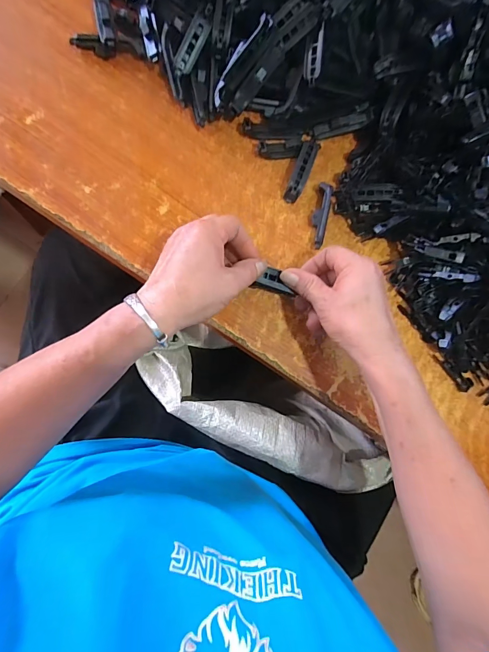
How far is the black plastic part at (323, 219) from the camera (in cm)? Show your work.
Endpoints: (329, 184), (315, 248)
True span ≈ 7.4 cm
Span in the image = √((329 - 315)² + (248 - 184)²) = 66 px
Focal length ≈ 350 px
Depth = focal length · true span / span in the image = 350 · 7.4 / 66 = 39.2 cm
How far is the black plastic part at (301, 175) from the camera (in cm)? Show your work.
Endpoints: (313, 140), (288, 203)
True span ≈ 7.6 cm
Span in the image = √((313 - 288)² + (203 - 140)²) = 68 px
Depth = focal length · true span / span in the image = 350 · 7.6 / 68 = 39.1 cm
